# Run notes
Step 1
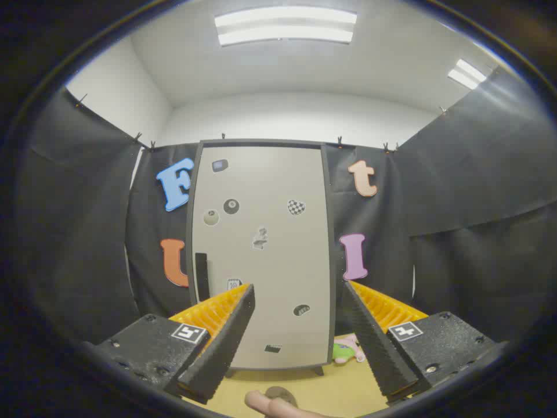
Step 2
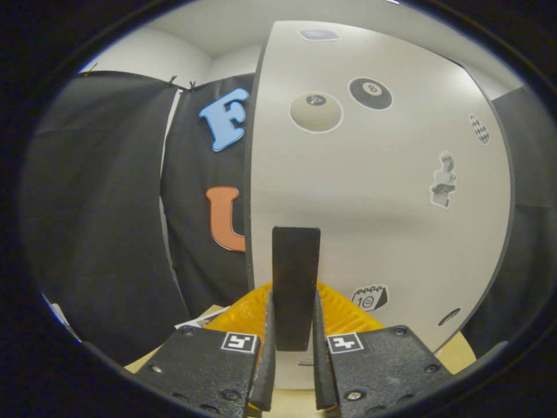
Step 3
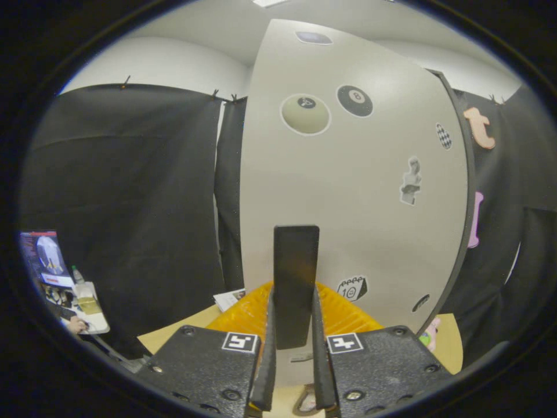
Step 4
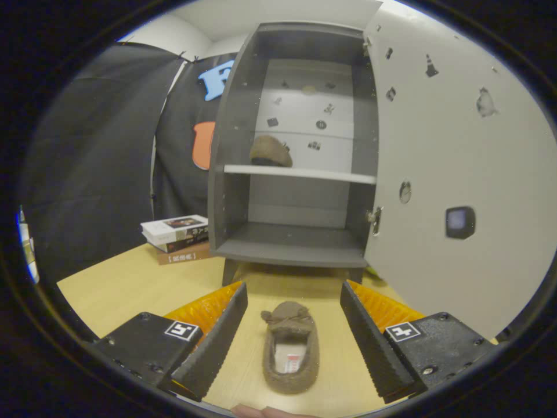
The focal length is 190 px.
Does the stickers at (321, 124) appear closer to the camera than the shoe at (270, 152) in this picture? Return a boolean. False
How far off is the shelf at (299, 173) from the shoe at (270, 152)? 8.6 centimeters
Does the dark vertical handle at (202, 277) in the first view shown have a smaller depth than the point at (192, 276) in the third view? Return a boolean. True
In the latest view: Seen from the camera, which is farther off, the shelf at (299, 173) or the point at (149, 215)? The point at (149, 215)
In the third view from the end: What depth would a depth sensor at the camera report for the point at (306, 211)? 14.0 centimeters
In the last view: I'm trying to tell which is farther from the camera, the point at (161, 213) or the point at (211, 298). The point at (161, 213)
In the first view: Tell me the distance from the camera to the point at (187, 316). 8.4 centimeters
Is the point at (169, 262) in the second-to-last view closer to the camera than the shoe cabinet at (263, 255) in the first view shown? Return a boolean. False
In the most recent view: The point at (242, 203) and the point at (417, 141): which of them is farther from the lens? The point at (242, 203)
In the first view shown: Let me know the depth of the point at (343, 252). 107.0 centimeters
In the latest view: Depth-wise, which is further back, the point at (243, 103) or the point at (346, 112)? The point at (346, 112)
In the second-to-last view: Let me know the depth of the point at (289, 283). 12.6 centimeters
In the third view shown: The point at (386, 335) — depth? 5.6 centimeters
